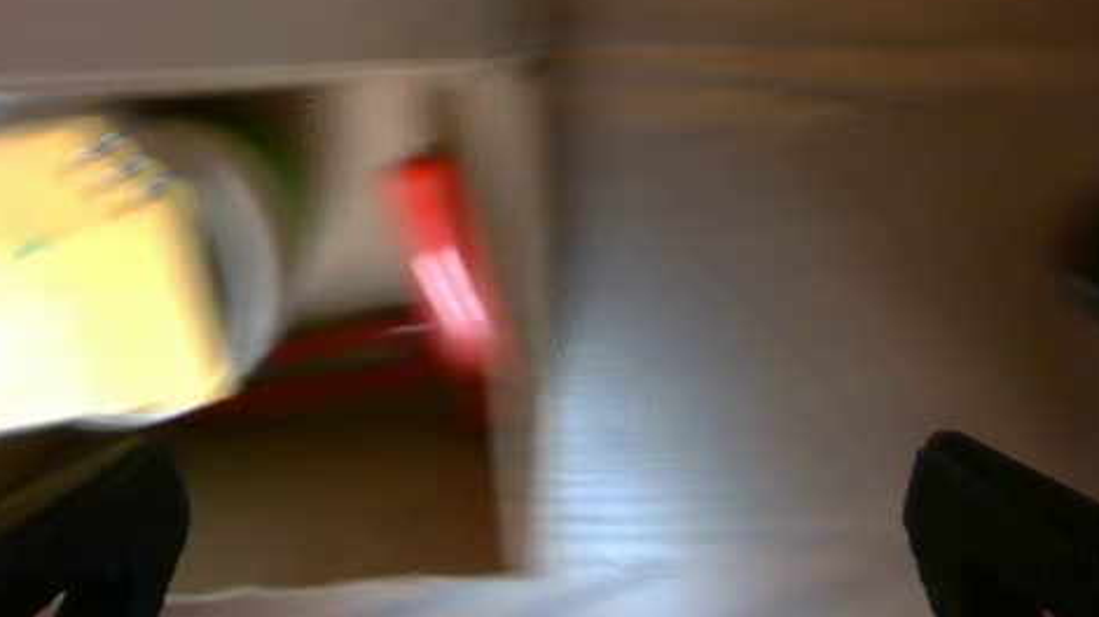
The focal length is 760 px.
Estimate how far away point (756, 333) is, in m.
0.29
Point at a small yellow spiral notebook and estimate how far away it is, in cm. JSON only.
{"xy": [38, 279], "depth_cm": 18.9}
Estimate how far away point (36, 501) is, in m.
0.07
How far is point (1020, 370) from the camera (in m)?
0.29
